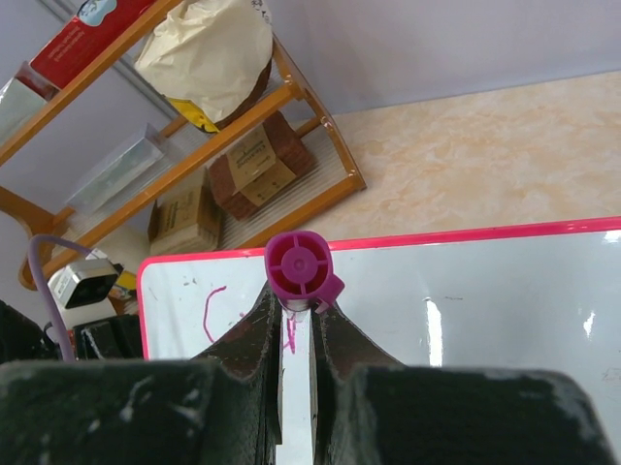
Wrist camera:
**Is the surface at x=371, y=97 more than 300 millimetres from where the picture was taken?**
Yes.

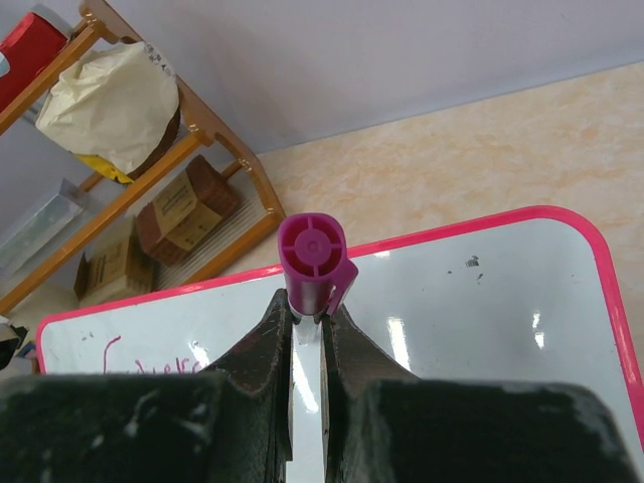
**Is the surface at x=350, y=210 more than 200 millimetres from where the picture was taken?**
Yes.

